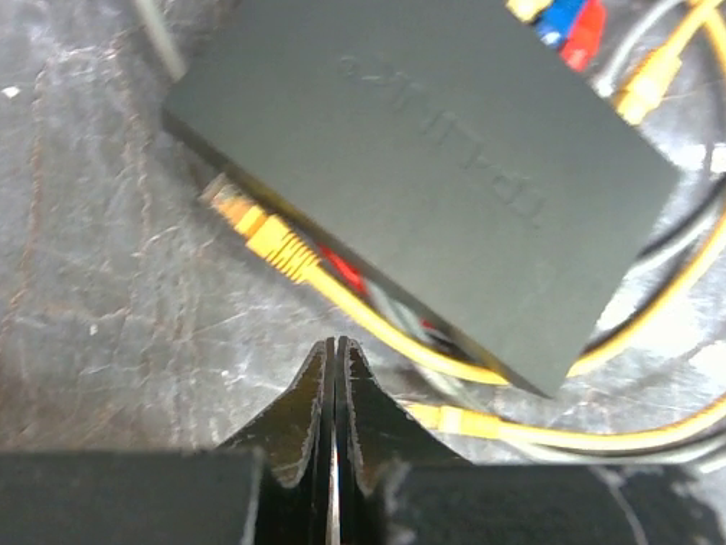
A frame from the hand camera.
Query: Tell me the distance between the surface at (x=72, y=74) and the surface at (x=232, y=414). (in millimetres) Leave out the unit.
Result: 130
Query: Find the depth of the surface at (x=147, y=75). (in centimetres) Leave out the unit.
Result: 19.2
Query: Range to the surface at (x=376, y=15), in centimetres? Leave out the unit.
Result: 17.5
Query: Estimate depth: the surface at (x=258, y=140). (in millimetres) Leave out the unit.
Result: 162
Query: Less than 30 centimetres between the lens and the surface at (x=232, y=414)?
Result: Yes.
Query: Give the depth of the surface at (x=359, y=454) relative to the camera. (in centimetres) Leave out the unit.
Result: 7.7
